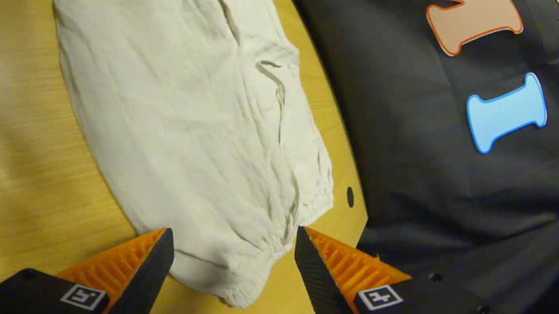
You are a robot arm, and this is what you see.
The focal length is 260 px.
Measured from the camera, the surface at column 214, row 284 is 20.0 cm away.
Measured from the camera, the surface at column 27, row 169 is 9.8 cm away.
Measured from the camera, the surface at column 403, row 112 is 62.7 cm away.
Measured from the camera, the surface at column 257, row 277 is 23.9 cm away.
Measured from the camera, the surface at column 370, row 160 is 72.8 cm away.
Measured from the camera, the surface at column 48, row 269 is 9.5 cm away.
